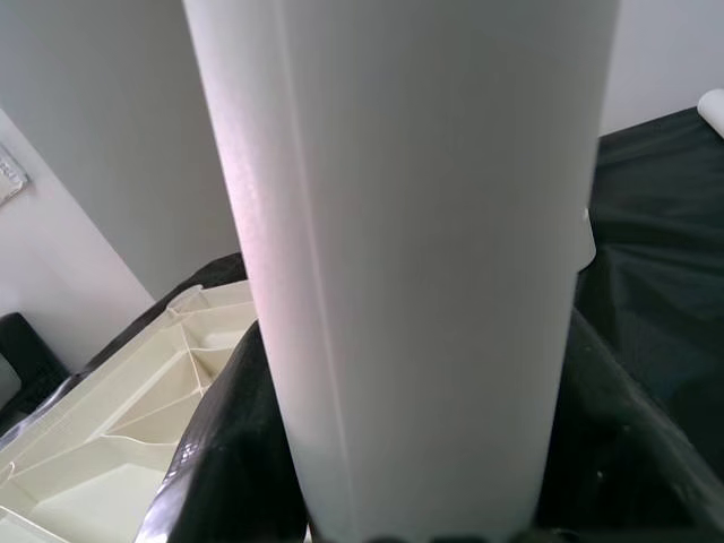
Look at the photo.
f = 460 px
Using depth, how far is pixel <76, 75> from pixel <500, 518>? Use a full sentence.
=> Pixel <76, 75> and pixel <500, 518> sit about 103.0 centimetres from each other.
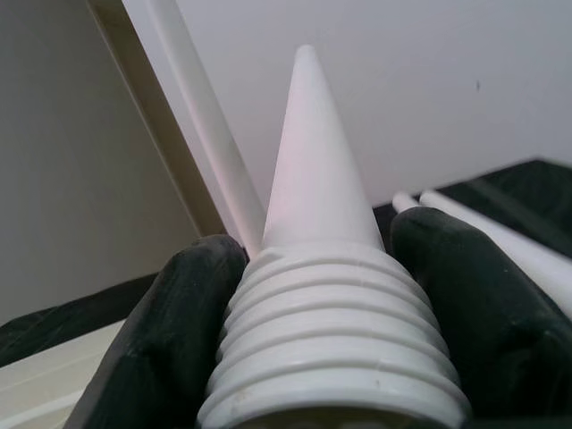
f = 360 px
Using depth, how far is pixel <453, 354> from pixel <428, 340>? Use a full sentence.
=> Pixel <453, 354> and pixel <428, 340> sit about 0.8 centimetres from each other.
